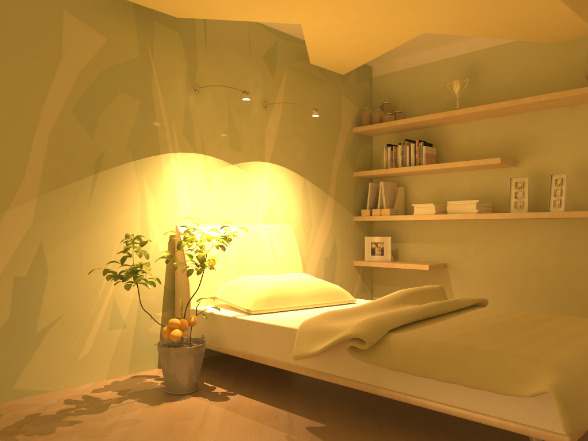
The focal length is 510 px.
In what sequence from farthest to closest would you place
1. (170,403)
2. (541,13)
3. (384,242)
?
1. (384,242)
2. (541,13)
3. (170,403)

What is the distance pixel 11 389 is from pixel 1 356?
181 millimetres

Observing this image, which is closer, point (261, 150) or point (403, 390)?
point (403, 390)

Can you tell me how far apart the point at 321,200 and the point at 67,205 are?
2.10 metres

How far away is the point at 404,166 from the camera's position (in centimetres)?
431

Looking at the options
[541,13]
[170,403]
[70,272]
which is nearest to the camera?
[170,403]

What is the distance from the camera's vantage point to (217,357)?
11.2 feet

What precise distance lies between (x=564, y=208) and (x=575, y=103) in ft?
2.49

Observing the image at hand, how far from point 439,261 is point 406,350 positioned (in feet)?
8.11

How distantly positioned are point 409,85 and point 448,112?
0.72 metres

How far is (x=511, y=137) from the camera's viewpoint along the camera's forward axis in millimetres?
3903

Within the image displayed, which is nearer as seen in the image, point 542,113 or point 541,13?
point 541,13

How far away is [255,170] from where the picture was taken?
375 cm

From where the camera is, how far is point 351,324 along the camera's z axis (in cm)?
234

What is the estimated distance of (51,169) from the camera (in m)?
2.71

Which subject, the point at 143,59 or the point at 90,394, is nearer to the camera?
the point at 90,394

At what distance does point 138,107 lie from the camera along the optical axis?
3078 mm

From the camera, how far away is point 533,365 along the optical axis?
167cm

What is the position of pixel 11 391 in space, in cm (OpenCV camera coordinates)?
(-142, 86, 256)

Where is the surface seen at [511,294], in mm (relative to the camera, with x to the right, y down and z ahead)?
(1665, 564, 3891)

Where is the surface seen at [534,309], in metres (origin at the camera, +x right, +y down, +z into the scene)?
(1.78, 0.66, 3.77)

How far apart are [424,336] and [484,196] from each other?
231cm

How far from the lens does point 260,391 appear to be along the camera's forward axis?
270 cm
